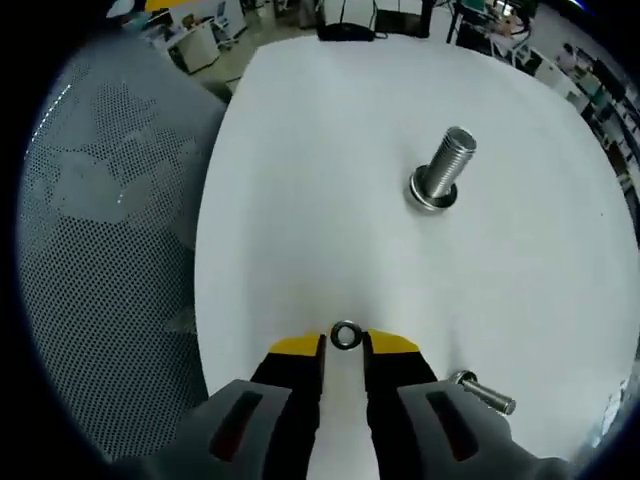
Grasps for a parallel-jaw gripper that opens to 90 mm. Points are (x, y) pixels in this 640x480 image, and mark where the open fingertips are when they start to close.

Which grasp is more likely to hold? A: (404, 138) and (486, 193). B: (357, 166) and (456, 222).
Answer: A

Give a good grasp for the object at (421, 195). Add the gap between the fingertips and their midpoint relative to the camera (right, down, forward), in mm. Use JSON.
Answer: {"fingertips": [[417, 151], [468, 191]], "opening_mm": 41, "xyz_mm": [66, -43, 115]}

